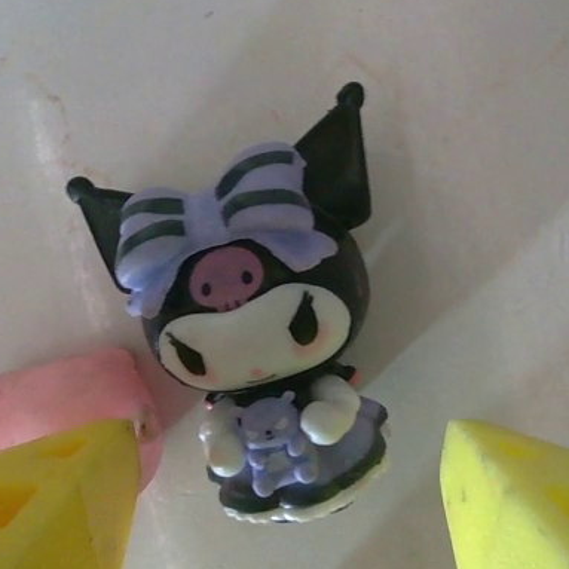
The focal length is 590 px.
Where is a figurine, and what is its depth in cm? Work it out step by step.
Position in the image: (244, 277)
Opposite edges: (225, 170), (342, 507)
Apparent size = sqrt((342 - 225)^2 + (507 - 170)^2) = 357 px
Real size: about 5.6 cm
Distance = focal length * real size / apparent size = 590 * 5.6 / 357 = 9.3 cm
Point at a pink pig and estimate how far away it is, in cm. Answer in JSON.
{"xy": [25, 404], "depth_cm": 9.8}
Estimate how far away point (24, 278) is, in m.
0.119
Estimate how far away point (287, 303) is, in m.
0.084
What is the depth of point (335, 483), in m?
0.091
